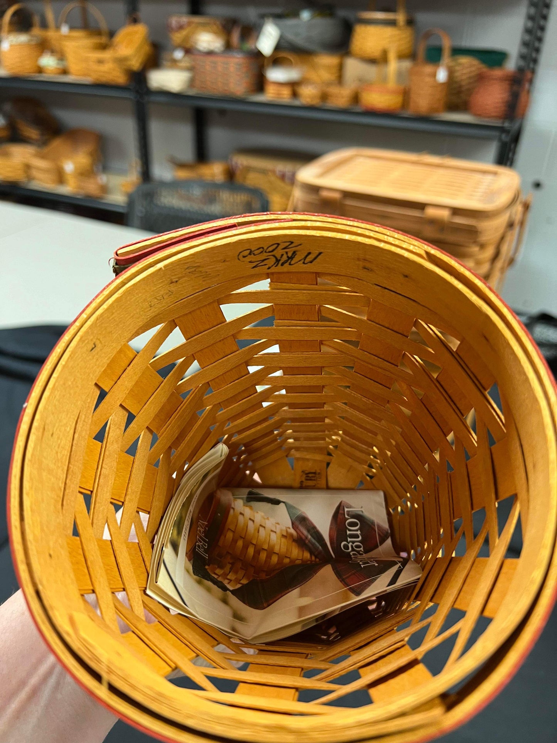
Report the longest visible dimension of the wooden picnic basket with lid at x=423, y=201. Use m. 0.49
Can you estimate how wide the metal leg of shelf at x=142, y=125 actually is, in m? 0.04
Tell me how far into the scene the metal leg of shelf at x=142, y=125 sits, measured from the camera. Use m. 2.47
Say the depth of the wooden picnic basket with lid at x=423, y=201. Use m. 1.41
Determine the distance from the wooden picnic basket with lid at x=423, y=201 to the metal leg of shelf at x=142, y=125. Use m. 1.42
